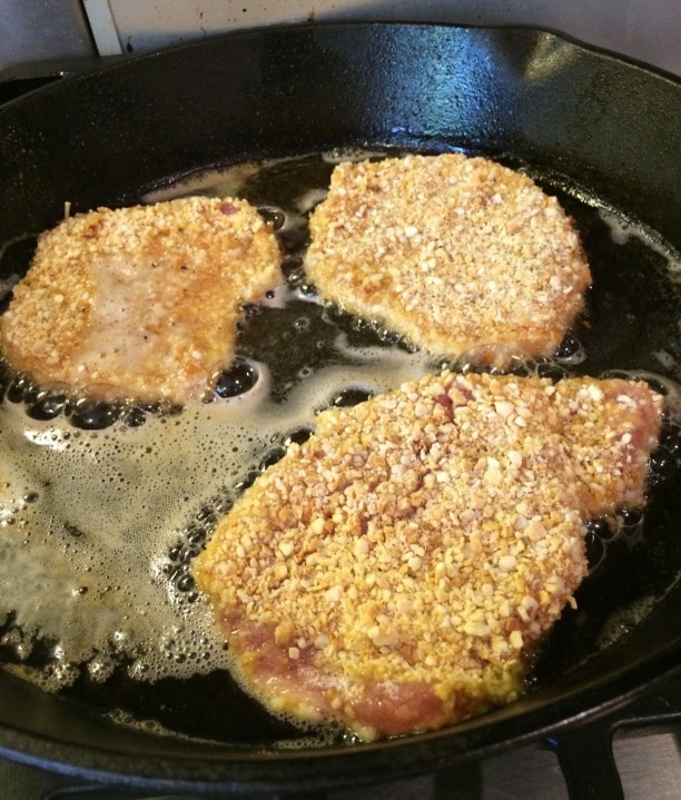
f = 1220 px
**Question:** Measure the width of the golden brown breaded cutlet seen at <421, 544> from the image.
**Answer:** 95 mm

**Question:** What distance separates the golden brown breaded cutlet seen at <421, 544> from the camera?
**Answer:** 339 mm

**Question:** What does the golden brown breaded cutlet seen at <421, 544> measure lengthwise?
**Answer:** 140 mm

